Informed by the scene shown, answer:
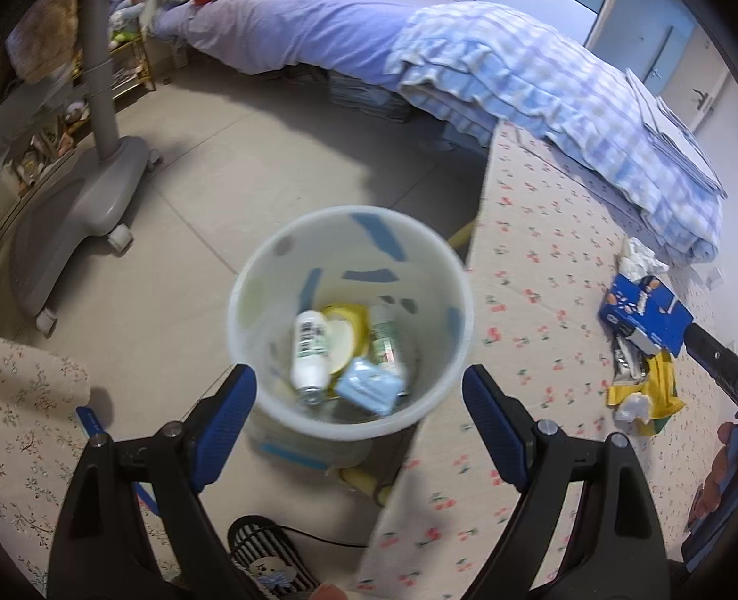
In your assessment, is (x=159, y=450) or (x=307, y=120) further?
(x=307, y=120)

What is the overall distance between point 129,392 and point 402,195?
756 mm

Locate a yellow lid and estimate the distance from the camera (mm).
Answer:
(347, 335), 316 mm

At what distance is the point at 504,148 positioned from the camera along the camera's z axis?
1.067ft

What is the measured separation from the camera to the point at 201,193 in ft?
1.970

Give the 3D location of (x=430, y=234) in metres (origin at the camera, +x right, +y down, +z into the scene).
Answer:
(0.050, -0.053, 0.229)

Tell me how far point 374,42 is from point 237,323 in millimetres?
617

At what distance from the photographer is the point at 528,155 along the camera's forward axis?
331mm

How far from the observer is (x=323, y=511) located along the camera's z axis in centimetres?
39.3

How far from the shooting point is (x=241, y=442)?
41.8cm

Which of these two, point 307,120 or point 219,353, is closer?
point 219,353

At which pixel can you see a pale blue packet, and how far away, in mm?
[371, 387], 234 mm

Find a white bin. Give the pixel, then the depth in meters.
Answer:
(258, 278), 0.232 meters

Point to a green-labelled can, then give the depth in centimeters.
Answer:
[385,340], 34.6 centimeters

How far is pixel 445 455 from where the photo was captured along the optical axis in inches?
6.81

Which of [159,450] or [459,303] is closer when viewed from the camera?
[159,450]

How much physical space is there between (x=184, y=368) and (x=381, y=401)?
1.357 ft

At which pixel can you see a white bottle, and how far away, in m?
[309,354], 0.276 m

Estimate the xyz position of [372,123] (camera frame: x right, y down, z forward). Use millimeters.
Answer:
(15, -547, 784)

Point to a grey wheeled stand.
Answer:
[88,198]

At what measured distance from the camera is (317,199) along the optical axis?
2.076 ft

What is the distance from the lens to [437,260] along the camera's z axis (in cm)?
22.9

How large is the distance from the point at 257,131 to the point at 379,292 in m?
0.701
